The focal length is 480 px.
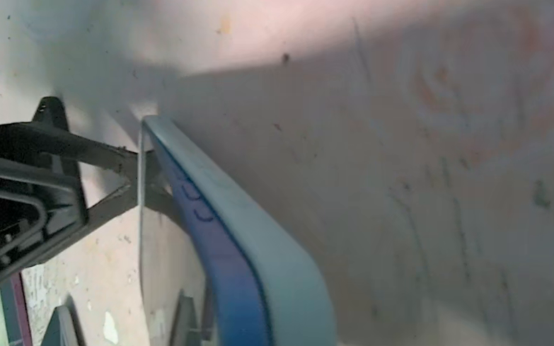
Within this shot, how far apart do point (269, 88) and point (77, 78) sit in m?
0.172

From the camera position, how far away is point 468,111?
0.359 feet

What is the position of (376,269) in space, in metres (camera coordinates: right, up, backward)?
(0.024, -0.023, -0.132)

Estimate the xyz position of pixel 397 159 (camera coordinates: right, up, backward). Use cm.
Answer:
(2.8, 0.4, -12.3)

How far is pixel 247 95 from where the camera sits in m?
0.159

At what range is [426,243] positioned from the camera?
12.1cm

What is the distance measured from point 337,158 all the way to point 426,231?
0.029 metres

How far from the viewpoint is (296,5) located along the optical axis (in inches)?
5.50

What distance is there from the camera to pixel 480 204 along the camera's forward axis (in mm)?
111

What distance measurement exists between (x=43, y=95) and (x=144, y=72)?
0.443ft

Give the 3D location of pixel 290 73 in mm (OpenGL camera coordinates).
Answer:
(3, 28, -144)

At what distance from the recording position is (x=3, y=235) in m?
0.169

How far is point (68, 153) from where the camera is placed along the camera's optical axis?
19.6cm

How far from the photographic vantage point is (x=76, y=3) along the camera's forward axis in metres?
0.264

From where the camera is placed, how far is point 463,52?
108mm
